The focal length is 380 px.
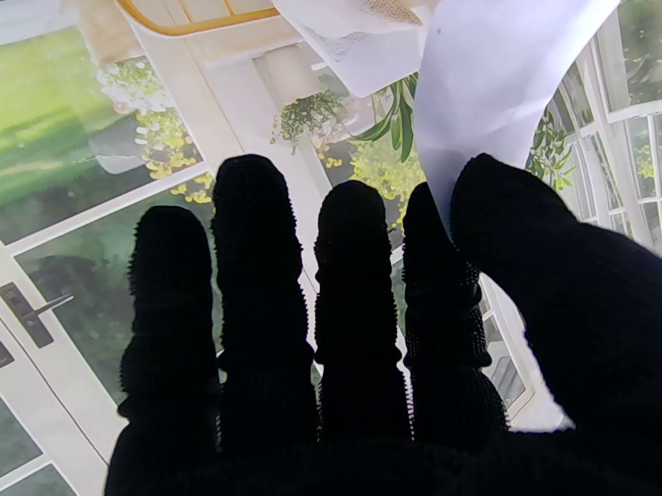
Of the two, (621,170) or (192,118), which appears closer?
(192,118)

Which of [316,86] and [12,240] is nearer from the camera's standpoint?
[12,240]

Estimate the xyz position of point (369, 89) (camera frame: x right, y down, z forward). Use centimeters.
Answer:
(5.5, -22.4, 52.8)

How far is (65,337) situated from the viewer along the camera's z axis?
0.39 metres

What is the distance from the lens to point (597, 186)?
2.646 feet

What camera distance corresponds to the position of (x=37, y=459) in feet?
1.28

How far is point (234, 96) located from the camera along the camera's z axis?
45.0 cm

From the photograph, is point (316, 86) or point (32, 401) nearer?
point (32, 401)

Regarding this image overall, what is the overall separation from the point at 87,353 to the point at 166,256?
39.2 centimetres

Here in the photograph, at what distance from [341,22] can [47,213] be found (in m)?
0.43

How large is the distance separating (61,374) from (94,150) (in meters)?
0.24

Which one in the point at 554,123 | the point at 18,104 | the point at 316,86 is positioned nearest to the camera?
the point at 18,104

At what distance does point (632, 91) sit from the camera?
801 mm

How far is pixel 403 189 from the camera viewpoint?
0.56m

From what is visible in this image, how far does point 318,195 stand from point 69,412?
1.219ft

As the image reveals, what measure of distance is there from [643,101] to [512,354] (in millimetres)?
640

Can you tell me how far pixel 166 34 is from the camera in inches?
16.39

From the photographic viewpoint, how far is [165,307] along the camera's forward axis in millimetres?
95

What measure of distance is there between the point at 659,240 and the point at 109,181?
115.9cm

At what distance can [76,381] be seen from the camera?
1.318 ft

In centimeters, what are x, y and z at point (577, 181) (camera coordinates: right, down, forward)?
(51.3, -13.9, 77.7)

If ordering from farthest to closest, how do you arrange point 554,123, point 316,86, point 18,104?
point 554,123 > point 316,86 > point 18,104

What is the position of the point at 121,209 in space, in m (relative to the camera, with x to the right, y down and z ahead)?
(-0.225, -0.042, 0.406)
